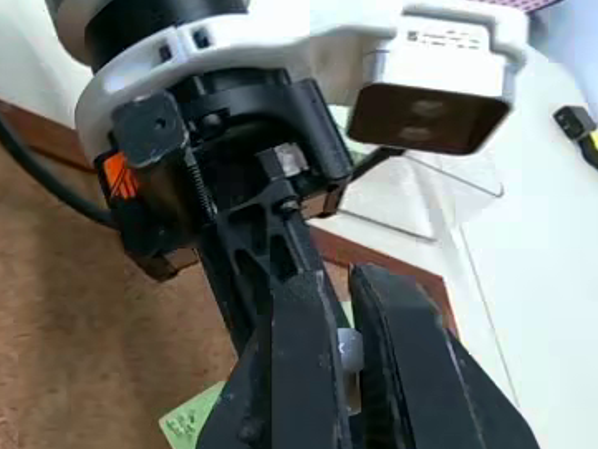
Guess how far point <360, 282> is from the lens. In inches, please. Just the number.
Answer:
3.7
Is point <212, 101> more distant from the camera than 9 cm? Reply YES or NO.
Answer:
YES
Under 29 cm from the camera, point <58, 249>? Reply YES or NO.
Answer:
YES
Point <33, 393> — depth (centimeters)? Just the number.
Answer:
19.3
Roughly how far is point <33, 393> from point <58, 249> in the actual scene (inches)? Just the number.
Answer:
2.1
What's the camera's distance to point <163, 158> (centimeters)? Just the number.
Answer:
14.3
